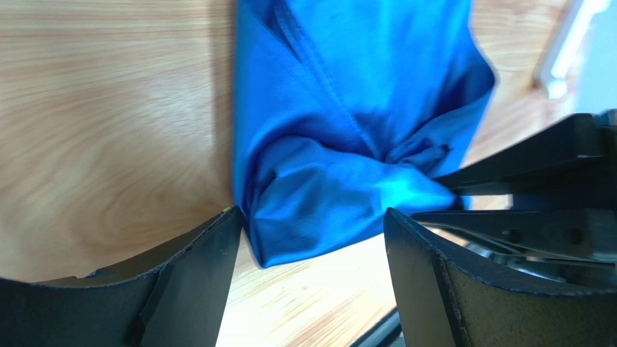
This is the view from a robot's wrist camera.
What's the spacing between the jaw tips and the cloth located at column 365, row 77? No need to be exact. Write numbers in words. four inches
